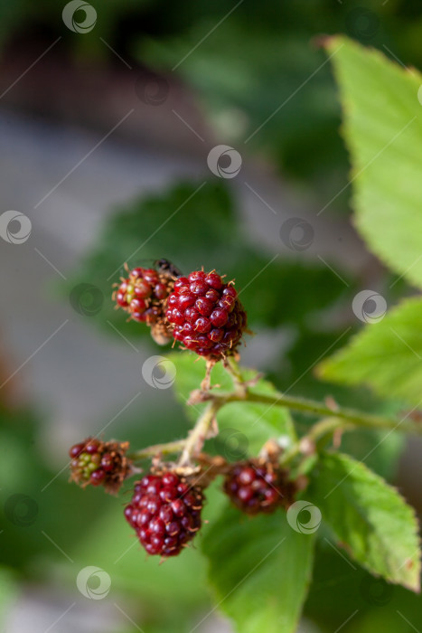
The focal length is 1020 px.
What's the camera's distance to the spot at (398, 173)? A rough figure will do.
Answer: The camera is 25 cm from the spot at (398, 173).
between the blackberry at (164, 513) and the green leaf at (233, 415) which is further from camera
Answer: The green leaf, by depth.
